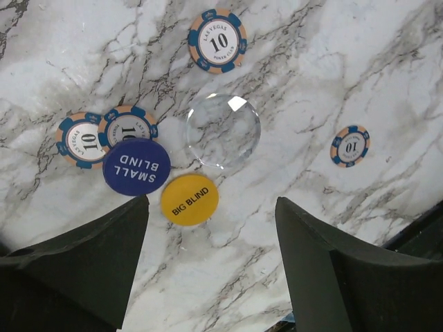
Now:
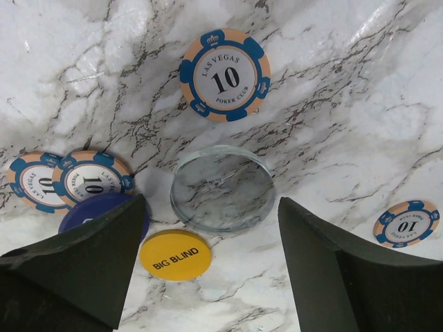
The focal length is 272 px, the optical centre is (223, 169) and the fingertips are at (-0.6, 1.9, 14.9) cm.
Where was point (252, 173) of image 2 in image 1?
[242, 112]
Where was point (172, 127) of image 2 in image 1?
[184, 82]
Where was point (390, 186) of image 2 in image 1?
[333, 115]
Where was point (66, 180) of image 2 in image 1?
[109, 131]
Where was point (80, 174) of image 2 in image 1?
[120, 125]
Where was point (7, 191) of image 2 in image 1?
[51, 153]
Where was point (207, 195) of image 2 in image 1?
[212, 135]
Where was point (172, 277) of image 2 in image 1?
[188, 221]
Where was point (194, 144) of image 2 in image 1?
[200, 94]
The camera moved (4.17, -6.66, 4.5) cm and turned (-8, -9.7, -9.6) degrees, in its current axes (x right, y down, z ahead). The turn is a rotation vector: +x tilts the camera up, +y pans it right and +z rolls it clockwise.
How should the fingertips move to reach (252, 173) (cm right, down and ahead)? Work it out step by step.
In image 1: (242, 112)
Lens distortion: small
Without the rotation = (242, 112) rotated by (8, 9.7, 9.6) degrees = (304, 77)
Disparity in y = 77 - 173 = -96 px
Pixels from centre = 77 - 169 = -92 px
Depth = (focal length * move down - pixels from centre * move ahead) / disparity = (272 * (-6.66) - (-92) * 4.5) / (-96) = (-1811.52 - (-414)) / (-96) = -1397.52 / (-96) = 14.6 cm
Right of the camera = (x - centre x) * depth / focal length = (252 - 223) * 14.6 / 272 = 1.6 cm
Down from the camera = (y - centre y) * depth / focal length = (173 - 169) * 14.6 / 272 = 0.2 cm
Offset = (right, down, depth) - fingertips = (1.6, 0.2, 14.6) - (-0.6, 1.9, 14.9) = (2.2, -1.7, -0.3) cm
Between the fingers? maybe
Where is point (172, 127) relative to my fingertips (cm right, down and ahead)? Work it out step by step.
In image 1: (184, 82)
Lens distortion: small
Without the rotation = (184, 82) rotated by (8, 9.7, 9.6) degrees = (248, 37)
Disparity in y = 37 - 127 = -90 px
Pixels from centre = 37 - 169 = -132 px
Depth = (focal length * move down - pixels from centre * move ahead) / disparity = (272 * (-6.66) - (-132) * 4.5) / (-90) = (-1811.52 - (-594)) / (-90) = -1217.52 / (-90) = 13.5 cm
Right of the camera = (x - centre x) * depth / focal length = (172 - 223) * 13.5 / 272 = -2.5 cm
Down from the camera = (y - centre y) * depth / focal length = (127 - 169) * 13.5 / 272 = -2.1 cm
Offset = (right, down, depth) - fingertips = (-2.5, -2.1, 13.5) - (-0.6, 1.9, 14.9) = (-1.9, -4.0, -1.4) cm
Between the fingers? no
